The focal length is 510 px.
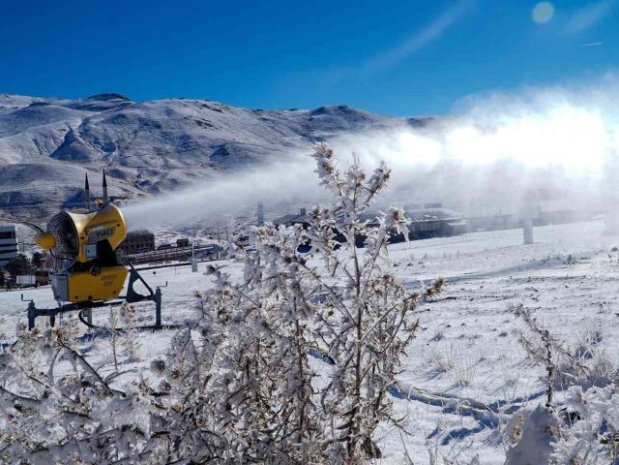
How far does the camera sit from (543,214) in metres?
55.3

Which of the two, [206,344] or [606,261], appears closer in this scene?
[206,344]

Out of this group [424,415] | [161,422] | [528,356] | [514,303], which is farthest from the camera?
[514,303]

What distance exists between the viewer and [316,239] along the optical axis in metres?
2.02

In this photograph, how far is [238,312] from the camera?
2.05 m

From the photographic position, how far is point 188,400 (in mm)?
1880

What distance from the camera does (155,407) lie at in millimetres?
1740

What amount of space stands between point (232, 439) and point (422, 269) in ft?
46.5

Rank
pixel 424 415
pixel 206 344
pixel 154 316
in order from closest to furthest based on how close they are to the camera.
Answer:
pixel 206 344 < pixel 424 415 < pixel 154 316

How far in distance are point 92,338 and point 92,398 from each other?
583 cm

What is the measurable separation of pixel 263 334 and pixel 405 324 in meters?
0.59

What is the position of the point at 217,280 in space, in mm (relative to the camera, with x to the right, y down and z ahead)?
(-370, 193, 2096)

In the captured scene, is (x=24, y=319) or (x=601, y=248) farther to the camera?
(x=601, y=248)

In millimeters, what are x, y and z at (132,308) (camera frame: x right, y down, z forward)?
(-2074, 891, 6160)

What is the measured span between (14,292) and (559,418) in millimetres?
20774

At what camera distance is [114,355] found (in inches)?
203

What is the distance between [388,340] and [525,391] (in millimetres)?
1895

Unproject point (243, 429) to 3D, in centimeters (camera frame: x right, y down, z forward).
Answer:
(-25, 74, 196)

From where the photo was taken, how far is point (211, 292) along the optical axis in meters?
2.15

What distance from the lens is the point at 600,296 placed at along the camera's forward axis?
6885 mm

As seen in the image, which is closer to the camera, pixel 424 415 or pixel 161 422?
pixel 161 422

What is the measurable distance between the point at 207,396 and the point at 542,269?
40.0 feet

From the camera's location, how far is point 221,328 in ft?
6.99
